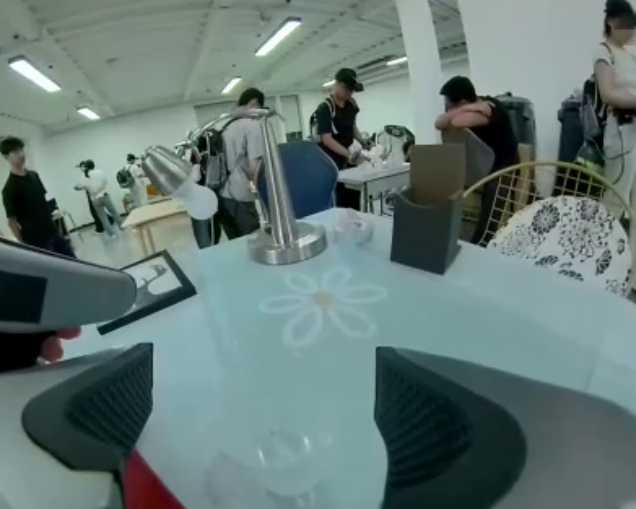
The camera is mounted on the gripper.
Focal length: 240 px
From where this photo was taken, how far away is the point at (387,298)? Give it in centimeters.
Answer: 29.9 centimeters, roughly.
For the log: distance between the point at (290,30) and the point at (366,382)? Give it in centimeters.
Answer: Roughly 353.4 centimeters.
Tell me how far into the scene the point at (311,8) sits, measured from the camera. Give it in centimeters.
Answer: It's 229.5 centimeters away.
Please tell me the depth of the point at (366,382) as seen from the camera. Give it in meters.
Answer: About 0.201 meters from the camera.
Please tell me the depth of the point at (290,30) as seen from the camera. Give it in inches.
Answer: Maybe 91.0 inches.
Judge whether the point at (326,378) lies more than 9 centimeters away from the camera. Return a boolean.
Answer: true
